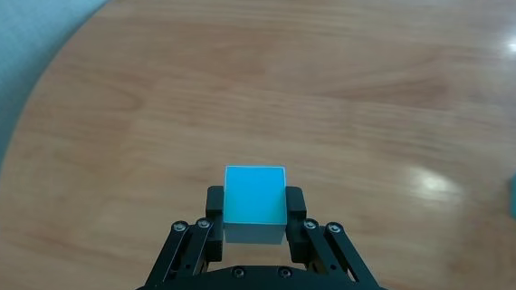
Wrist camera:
width (the cube at pixel (255, 188)): 28 millimeters
